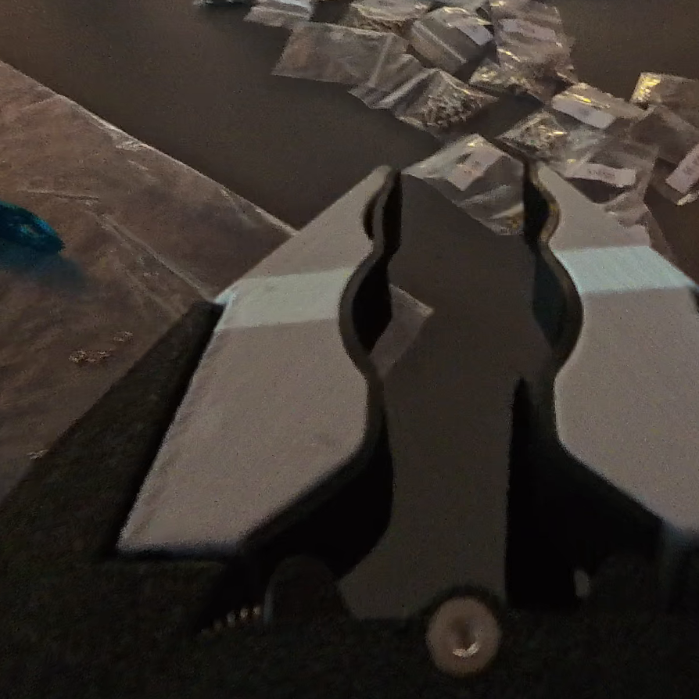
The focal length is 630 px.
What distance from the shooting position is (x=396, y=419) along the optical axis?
0.679 feet

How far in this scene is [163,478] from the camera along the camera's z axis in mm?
77

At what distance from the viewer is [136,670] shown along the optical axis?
60 millimetres

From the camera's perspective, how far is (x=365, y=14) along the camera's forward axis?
31.8 cm

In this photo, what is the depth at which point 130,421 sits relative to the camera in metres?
0.084

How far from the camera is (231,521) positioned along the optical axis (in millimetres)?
72

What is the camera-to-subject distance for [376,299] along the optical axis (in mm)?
106

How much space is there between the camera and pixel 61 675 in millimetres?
64

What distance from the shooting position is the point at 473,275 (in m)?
0.229
